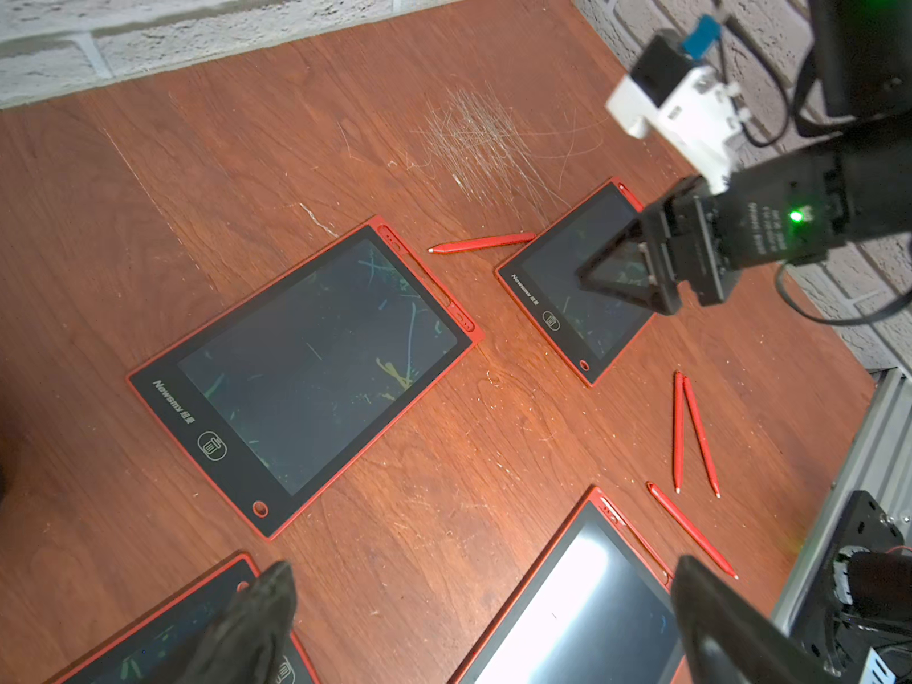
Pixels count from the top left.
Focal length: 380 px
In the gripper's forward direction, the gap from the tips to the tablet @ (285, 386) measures 183 mm.
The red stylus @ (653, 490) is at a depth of 354 mm.
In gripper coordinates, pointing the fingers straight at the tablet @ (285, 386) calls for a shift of 152 mm left and 63 mm down.
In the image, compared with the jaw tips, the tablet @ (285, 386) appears higher.
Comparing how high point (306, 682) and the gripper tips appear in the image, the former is lower.
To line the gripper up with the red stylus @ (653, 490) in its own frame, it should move 152 mm right and 179 mm down.
